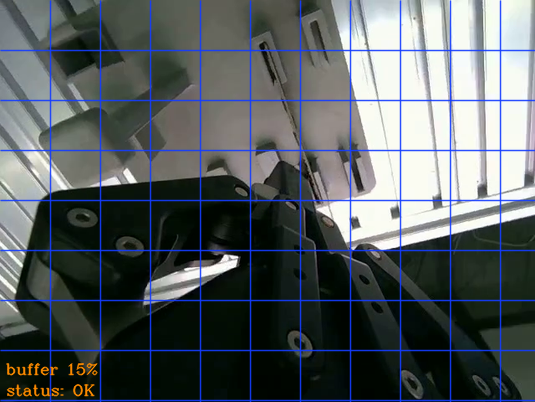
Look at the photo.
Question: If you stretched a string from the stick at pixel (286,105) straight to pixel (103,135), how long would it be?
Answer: roughly 157 millimetres

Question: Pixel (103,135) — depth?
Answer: roughly 141 millimetres

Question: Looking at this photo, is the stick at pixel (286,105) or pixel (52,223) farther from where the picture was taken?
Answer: the stick at pixel (286,105)

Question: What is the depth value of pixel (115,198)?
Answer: roughly 84 millimetres

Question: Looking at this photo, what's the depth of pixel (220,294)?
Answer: roughly 77 millimetres

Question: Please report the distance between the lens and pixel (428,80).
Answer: roughly 258 millimetres

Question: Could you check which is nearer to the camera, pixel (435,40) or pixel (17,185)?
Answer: pixel (435,40)

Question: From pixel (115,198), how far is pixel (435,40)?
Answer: roughly 256 millimetres

